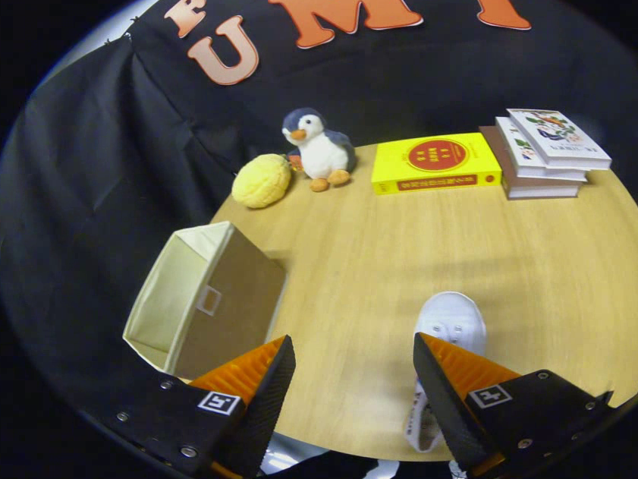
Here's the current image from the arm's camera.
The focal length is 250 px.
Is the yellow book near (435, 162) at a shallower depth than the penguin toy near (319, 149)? Yes
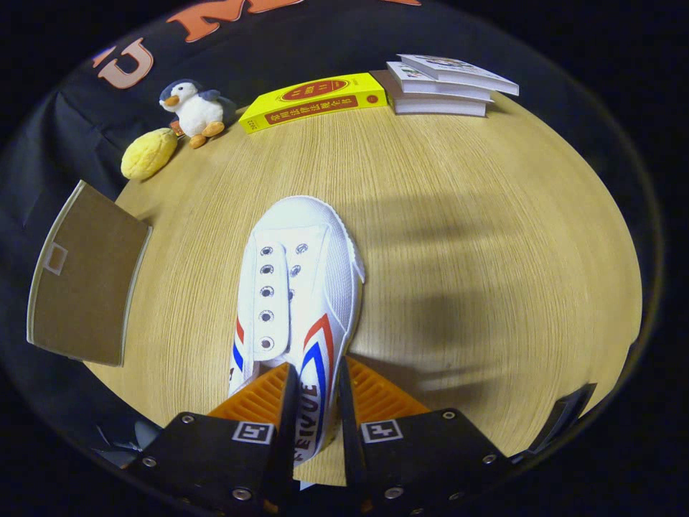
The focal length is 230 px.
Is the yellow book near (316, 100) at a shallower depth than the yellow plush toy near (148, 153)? Yes
